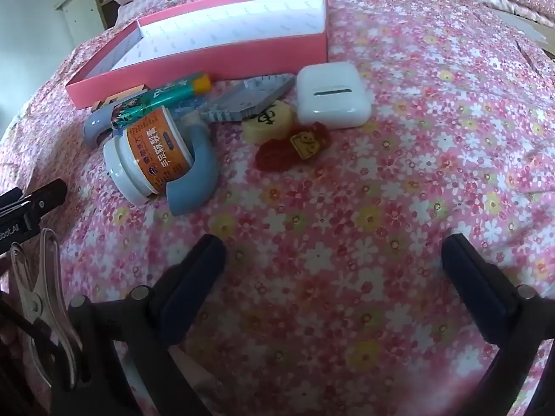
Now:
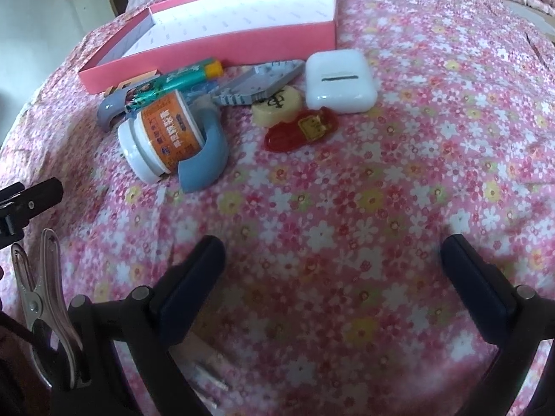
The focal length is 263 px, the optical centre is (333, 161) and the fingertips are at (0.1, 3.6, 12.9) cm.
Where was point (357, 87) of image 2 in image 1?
[350, 101]
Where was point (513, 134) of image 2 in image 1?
[510, 143]
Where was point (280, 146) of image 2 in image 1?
[272, 164]
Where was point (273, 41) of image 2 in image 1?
[263, 55]
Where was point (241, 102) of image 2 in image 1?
[231, 118]
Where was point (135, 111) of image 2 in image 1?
[121, 128]
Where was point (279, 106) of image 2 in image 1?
[270, 122]
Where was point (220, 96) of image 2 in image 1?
[208, 112]
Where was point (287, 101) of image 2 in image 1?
[279, 116]
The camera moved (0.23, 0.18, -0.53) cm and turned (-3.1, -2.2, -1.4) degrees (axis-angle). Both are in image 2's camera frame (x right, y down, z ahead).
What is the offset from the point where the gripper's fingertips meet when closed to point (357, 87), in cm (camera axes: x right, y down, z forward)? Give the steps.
Same point in image 1: (350, 101)
Lens distortion: small
With the camera's turn undone = (350, 101) rotated by (3.1, 2.2, 1.4) degrees = (362, 86)
Parallax in x = 362 - 357 = 5 px, too small to triangulate
Depth ≈ 14.6 cm
Right of the camera = (x - centre x) × depth / focal length = (357 - 333) × 14.6 / 263 = 1.3 cm
Down from the camera = (y - centre y) × depth / focal length = (87 - 161) × 14.6 / 263 = -4.1 cm
Offset = (right, down, depth) - fingertips = (1.3, -4.1, 14.6) - (0.1, 3.6, 12.9) = (1.2, -7.7, 1.7) cm
Would closing now pinch that exact spot? no
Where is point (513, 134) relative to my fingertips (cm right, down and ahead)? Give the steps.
Same point in image 1: (510, 143)
Lens distortion: too large to triangulate
Depth ≈ 14.6 cm
Right of the camera ≈ 12.1 cm
Down from the camera ≈ -1.9 cm
Offset = (right, down, depth) - fingertips = (12.1, -1.9, 14.6) - (0.1, 3.6, 12.9) = (12.0, -5.5, 1.7) cm
Would closing now pinch that exact spot? no
